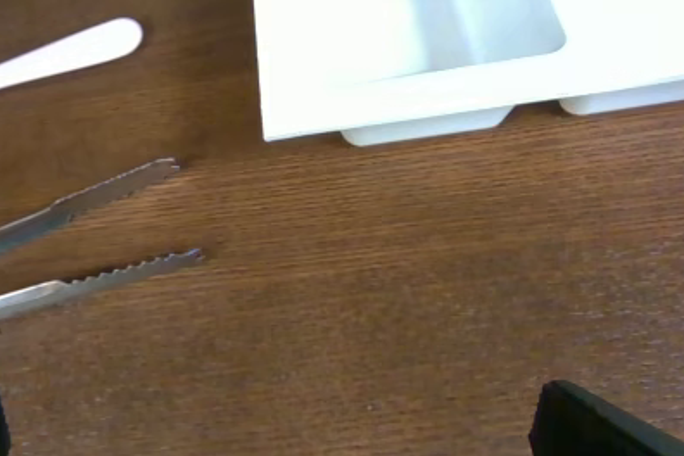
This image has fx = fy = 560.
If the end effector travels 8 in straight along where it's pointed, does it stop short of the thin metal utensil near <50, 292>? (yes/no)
no
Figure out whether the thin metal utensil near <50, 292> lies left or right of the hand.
left
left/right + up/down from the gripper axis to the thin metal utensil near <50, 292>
left by 8.0 cm, down by 4.2 cm
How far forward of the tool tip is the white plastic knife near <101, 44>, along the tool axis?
about 19.3 cm
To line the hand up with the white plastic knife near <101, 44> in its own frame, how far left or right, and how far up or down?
left by 7.9 cm, up by 3.0 cm
